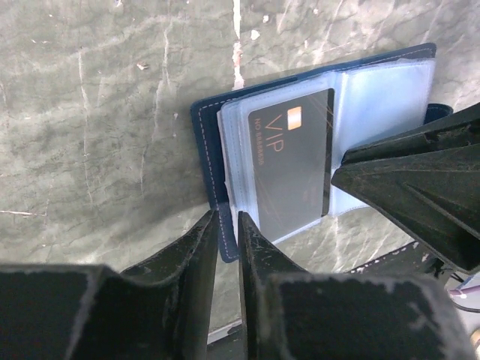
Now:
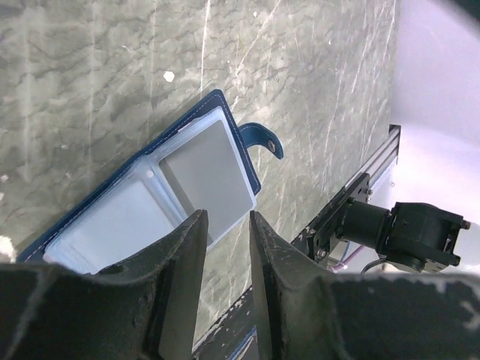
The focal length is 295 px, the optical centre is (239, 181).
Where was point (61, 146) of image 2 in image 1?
[314, 10]
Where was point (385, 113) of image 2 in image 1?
out of view
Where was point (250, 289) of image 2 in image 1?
[375, 261]
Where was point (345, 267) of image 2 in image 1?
[463, 296]
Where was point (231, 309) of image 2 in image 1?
[352, 271]
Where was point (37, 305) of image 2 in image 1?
on the gripper
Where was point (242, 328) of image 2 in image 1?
hidden
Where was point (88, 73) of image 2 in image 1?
out of view
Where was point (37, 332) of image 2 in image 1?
on the gripper
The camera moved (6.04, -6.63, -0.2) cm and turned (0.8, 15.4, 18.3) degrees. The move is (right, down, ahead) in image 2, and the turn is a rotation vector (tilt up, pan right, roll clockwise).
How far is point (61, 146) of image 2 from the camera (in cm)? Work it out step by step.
Match in image 1: (314, 10)
Lens distortion: small
With the camera's turn undone = (314, 10) rotated by (-0.8, -15.4, -18.3) degrees = (179, 14)
Shift in y = 14 - 146 = -132 px
Pixels from centre = 14 - 181 = -167 px
Depth = (focal length * move down - pixels from centre * move ahead) / shift = (295 * (-6.63) - (-167) * (-0.2)) / (-132) = (-1955.85 - 33.4) / (-132) = -1989.25 / (-132) = 15.1 cm
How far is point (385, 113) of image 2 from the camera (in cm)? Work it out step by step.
Match in image 1: out of view, so can't triangulate
Estimated depth: about 53.8 cm
